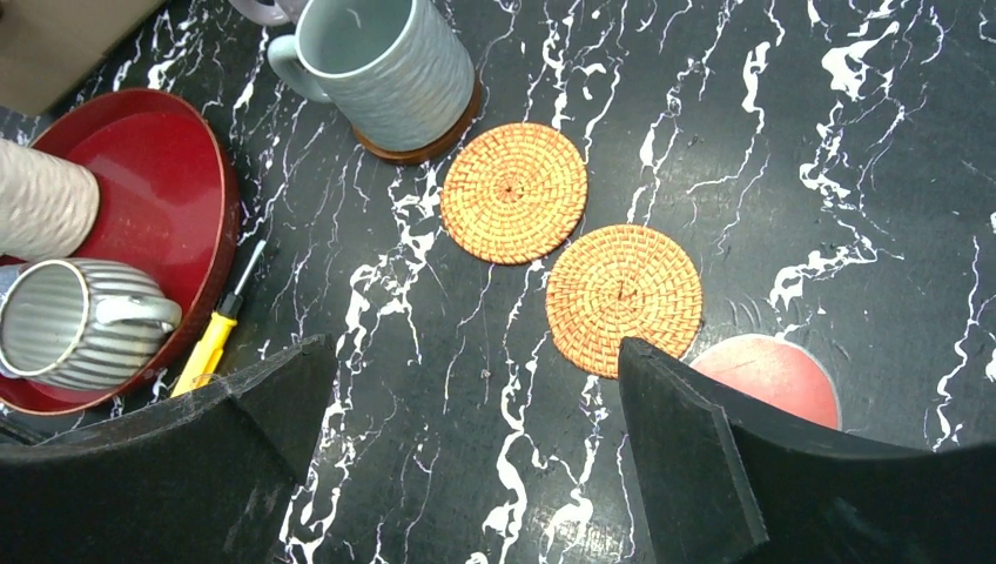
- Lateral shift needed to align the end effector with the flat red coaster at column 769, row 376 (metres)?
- Right by 0.164 metres.
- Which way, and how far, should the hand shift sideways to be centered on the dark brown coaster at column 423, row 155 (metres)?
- Left by 0.047 metres.
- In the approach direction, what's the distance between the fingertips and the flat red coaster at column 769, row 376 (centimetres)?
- 6.3 centimetres.
